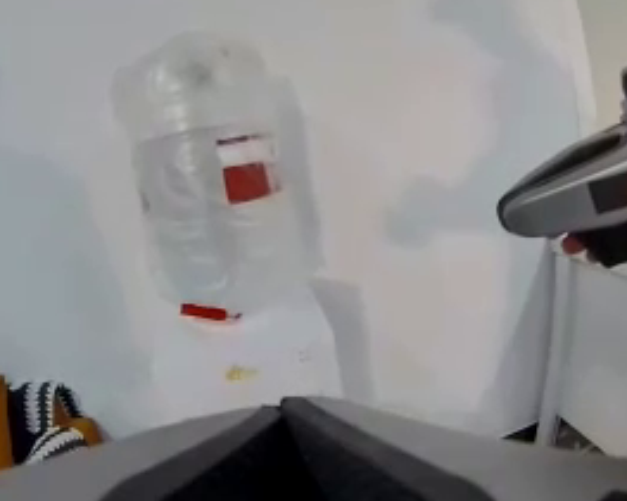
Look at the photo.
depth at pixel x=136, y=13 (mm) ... 644
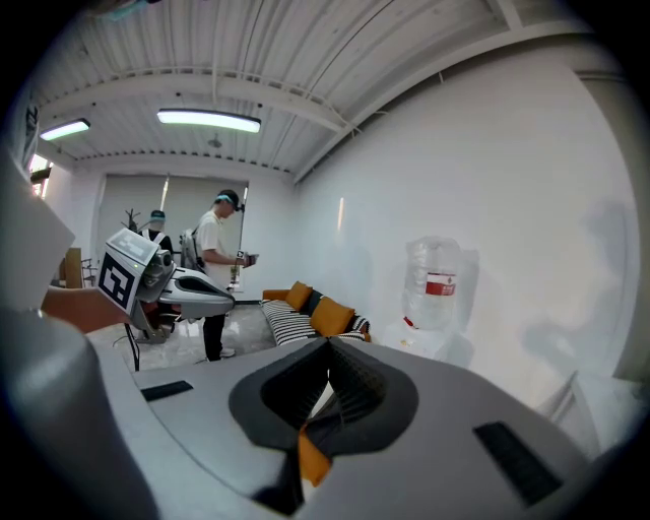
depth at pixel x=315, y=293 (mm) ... 2063
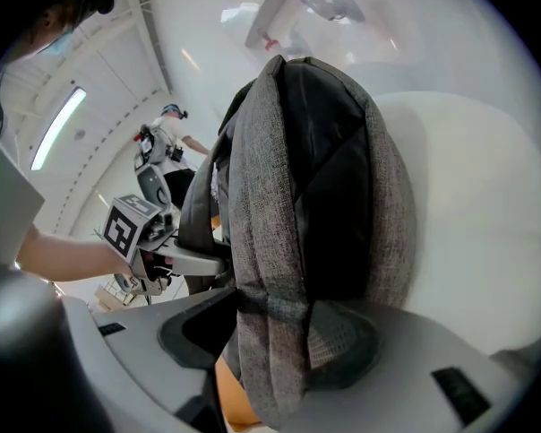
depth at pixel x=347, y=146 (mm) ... 77
